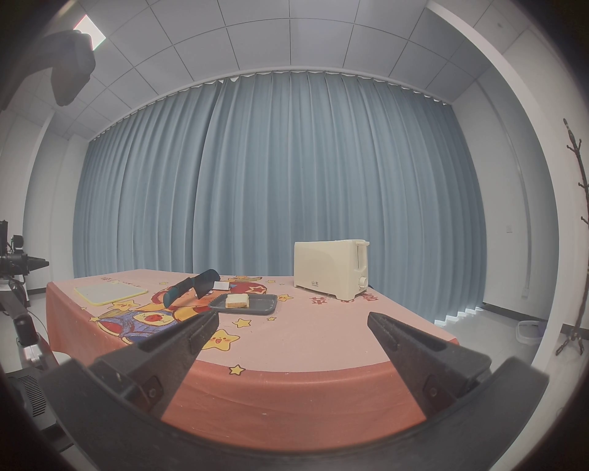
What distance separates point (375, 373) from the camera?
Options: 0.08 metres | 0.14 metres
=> 0.14 metres
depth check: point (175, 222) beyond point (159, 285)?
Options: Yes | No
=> Yes
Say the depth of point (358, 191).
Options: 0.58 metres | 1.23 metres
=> 1.23 metres
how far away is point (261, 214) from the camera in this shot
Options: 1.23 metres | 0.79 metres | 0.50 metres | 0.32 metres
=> 1.23 metres
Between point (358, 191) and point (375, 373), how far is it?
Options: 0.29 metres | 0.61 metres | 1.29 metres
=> 1.29 metres
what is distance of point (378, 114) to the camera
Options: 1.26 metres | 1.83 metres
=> 1.26 metres
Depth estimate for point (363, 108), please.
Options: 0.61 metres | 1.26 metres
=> 1.26 metres
